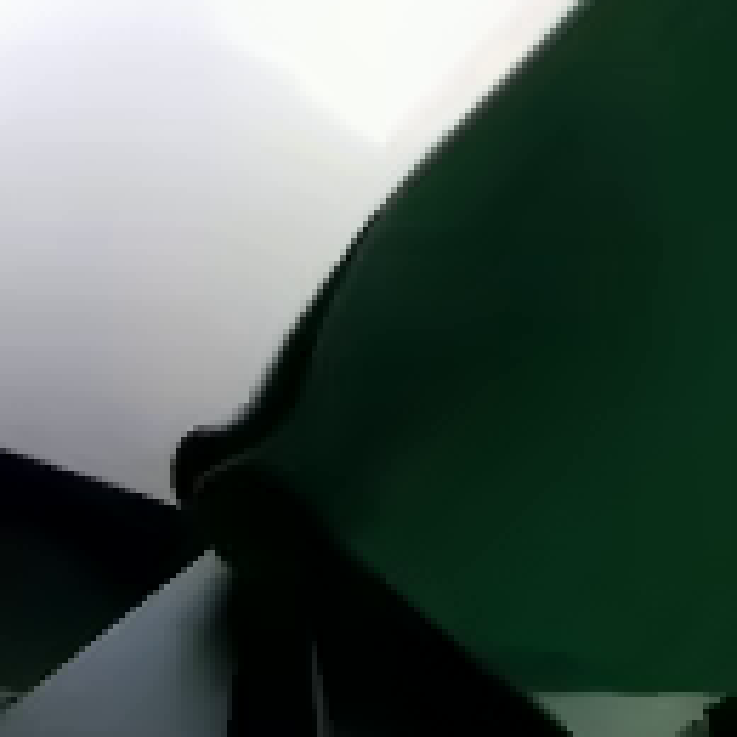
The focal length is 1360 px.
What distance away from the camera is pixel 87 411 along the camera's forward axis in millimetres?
159

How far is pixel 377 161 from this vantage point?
0.495 feet

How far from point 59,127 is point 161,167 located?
1.3 centimetres

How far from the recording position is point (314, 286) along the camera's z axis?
163 millimetres

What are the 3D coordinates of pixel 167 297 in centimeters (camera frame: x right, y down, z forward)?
(-2.2, -0.8, 15.1)

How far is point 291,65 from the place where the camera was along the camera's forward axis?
0.135 metres

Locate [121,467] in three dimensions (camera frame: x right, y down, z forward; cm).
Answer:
(-3.1, 1.3, 17.0)

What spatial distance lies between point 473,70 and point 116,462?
6.5cm

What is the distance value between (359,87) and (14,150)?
0.037m

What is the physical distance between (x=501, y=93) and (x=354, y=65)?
23 millimetres

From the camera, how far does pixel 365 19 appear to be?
0.442 ft

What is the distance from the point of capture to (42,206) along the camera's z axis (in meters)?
0.132

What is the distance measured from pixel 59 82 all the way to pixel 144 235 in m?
0.023

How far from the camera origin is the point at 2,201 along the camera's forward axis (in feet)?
0.424

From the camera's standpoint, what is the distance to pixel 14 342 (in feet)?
0.473

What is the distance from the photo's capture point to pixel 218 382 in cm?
16.7

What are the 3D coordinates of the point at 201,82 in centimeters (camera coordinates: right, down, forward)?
(-1.6, -2.8, 13.1)

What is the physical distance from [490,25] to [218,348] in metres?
0.049
